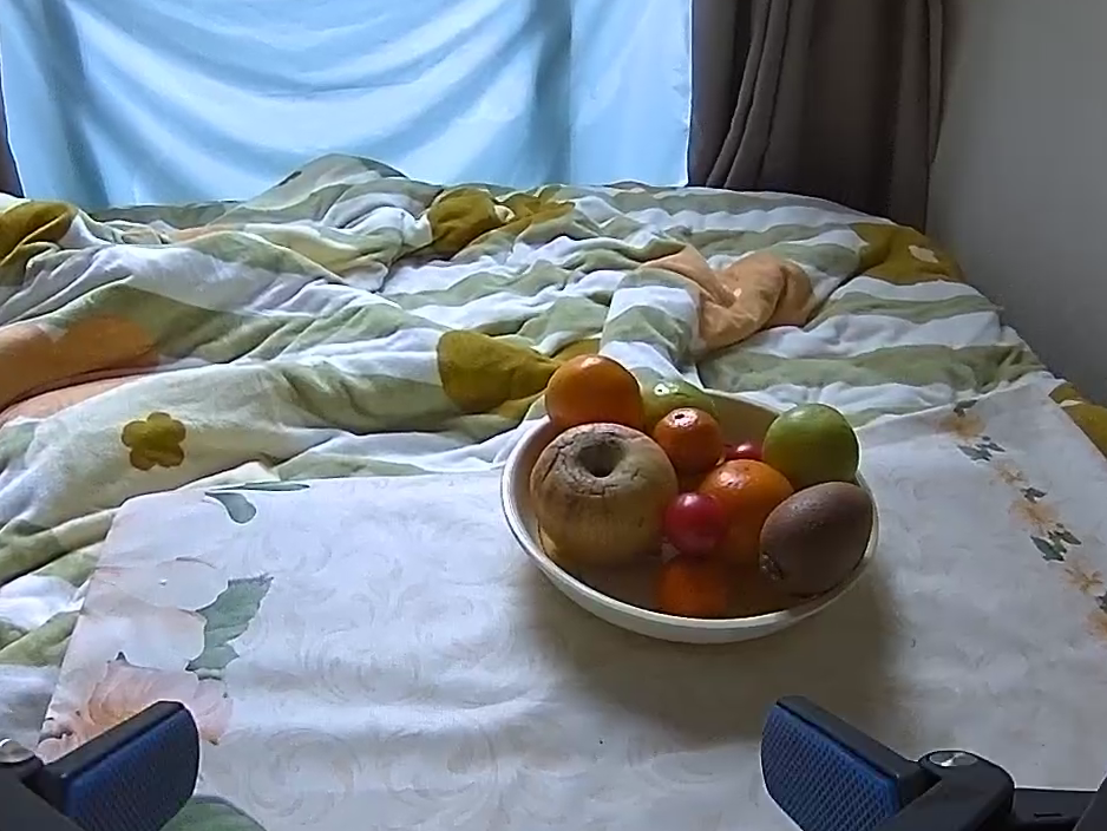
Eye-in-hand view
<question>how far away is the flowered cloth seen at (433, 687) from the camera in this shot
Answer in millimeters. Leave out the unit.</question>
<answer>390</answer>
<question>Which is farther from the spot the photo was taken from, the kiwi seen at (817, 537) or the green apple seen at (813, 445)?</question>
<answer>green apple</answer>
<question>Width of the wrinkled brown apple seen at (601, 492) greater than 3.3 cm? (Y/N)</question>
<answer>Y</answer>
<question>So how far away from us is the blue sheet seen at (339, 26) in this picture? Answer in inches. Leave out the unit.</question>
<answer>54.5</answer>
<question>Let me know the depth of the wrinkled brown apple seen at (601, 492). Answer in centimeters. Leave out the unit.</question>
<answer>40.2</answer>
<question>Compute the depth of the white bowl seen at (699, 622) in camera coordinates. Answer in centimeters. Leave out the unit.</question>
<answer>36.9</answer>
